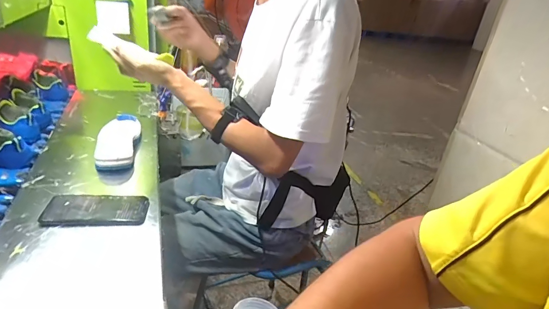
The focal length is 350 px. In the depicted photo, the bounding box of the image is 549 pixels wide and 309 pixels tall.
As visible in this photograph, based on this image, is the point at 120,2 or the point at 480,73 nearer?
the point at 480,73

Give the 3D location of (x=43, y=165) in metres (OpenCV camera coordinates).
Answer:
(-0.468, 0.022, 0.707)

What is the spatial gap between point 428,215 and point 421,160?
2.217 meters

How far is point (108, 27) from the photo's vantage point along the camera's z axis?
1029 mm

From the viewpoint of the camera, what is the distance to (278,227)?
0.755m

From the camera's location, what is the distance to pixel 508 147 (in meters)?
0.548

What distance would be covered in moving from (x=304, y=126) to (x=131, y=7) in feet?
2.651

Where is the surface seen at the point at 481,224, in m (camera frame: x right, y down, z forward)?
(0.174, 0.059, 0.294)

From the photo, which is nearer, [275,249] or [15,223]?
[15,223]

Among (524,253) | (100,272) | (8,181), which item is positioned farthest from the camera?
(8,181)

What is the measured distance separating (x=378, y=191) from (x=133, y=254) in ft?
5.628

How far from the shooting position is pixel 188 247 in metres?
0.766

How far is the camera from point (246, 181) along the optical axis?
0.787 metres

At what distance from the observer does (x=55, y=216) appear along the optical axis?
0.570 m

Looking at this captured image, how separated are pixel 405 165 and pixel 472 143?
1.874 metres

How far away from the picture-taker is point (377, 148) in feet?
8.075

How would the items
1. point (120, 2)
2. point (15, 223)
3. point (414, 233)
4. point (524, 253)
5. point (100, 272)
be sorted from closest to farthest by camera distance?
1. point (524, 253)
2. point (414, 233)
3. point (100, 272)
4. point (15, 223)
5. point (120, 2)

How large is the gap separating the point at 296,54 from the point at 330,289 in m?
0.367

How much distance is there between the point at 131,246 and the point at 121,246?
1.4 cm

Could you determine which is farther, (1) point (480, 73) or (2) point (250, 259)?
(2) point (250, 259)

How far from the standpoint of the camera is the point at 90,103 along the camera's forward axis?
105.8 centimetres

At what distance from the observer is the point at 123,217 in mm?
590

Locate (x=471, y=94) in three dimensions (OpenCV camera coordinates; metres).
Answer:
(0.336, -0.102, 0.593)
